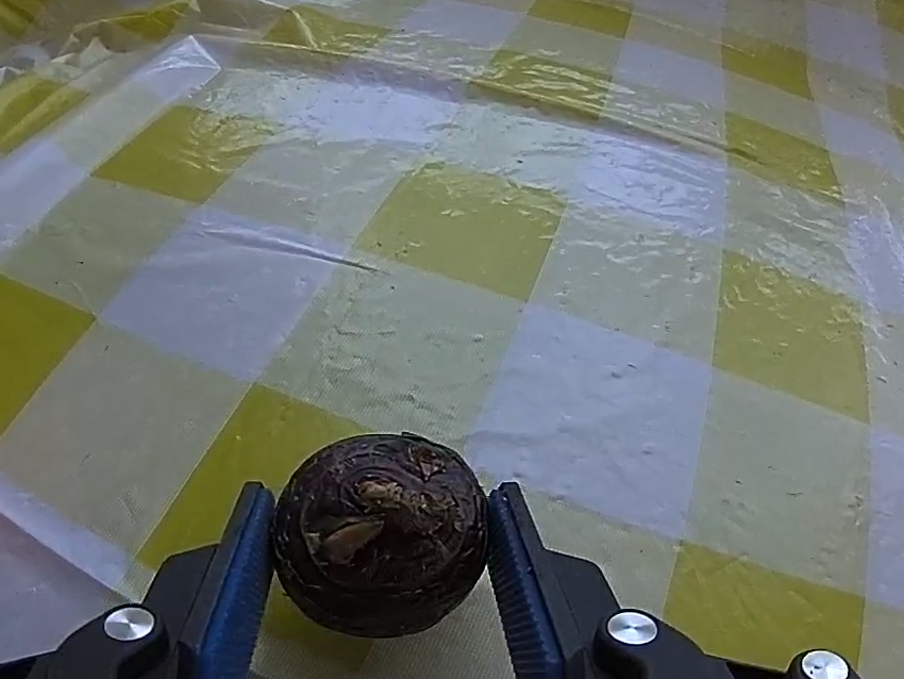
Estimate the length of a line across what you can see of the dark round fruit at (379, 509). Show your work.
Physical size: about 3.8 cm
Edge pixels: (379, 434), (379, 636)
Apparent size = 636 - 434 = 202 px
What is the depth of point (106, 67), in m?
0.283
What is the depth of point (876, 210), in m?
0.220
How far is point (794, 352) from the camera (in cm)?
17.3
